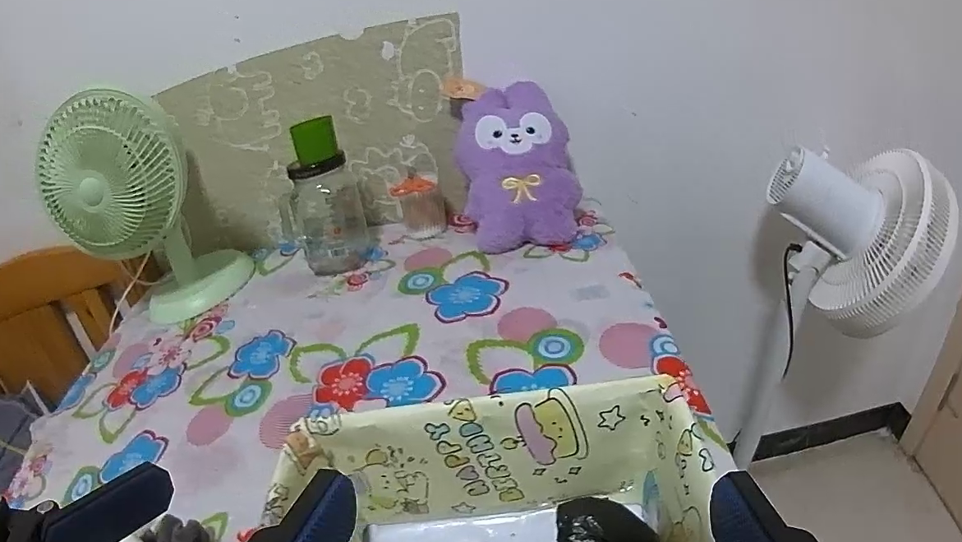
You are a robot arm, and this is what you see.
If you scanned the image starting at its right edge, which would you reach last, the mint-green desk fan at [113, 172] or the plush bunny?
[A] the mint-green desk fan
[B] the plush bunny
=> [A] the mint-green desk fan
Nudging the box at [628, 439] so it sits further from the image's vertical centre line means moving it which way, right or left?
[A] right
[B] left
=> [A] right
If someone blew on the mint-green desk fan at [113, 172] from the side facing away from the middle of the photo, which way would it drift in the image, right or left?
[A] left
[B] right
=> [B] right
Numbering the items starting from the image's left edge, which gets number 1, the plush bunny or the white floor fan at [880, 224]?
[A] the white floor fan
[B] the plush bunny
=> [B] the plush bunny
